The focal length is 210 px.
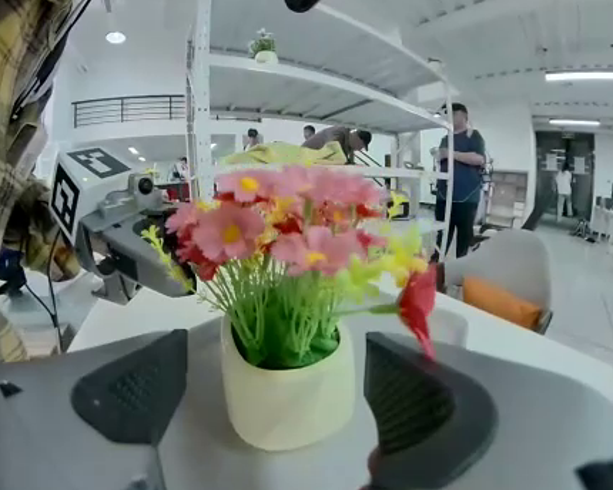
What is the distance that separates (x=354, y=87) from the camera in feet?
3.210

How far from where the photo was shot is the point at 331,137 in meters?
2.012

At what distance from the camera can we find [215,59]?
60.2 centimetres

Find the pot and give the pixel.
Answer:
[287, 398]

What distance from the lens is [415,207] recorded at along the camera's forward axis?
2157 mm

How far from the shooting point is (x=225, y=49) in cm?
106.0

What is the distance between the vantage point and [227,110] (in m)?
1.214

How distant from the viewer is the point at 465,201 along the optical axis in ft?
6.471

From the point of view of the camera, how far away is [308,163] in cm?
100.6

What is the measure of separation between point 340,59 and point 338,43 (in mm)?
234

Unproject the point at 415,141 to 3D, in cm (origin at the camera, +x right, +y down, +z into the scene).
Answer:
(119.8, -107.4, 210.9)

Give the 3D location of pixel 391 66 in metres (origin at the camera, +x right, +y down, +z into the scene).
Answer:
(0.742, -1.407, 1.404)
